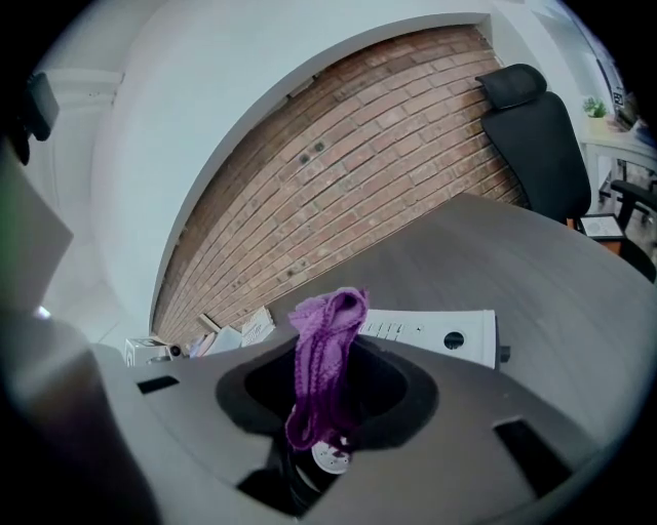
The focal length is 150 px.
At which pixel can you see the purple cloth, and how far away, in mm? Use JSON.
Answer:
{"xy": [330, 329], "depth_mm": 87}

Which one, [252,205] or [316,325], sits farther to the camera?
[252,205]

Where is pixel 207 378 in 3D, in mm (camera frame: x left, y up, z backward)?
(45, -46, -41)

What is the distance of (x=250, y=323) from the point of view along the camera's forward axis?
28.01 inches

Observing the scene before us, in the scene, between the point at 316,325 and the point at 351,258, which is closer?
the point at 316,325

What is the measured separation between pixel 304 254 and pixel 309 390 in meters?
0.65

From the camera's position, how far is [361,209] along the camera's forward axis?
59.0cm

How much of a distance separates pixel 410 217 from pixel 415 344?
0.54 m

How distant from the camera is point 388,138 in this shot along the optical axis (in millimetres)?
456

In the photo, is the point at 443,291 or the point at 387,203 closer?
the point at 443,291

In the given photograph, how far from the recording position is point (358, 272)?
0.55 meters

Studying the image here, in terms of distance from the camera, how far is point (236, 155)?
0.54m

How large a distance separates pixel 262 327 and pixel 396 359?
0.66 m

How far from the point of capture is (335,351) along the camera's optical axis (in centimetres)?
8.2

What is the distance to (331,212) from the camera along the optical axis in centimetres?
61.3

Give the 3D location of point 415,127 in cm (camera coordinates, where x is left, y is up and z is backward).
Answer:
(-32.5, 47.8, -41.8)

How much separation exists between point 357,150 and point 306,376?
25.01 inches

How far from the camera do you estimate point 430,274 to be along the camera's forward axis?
13.02 inches
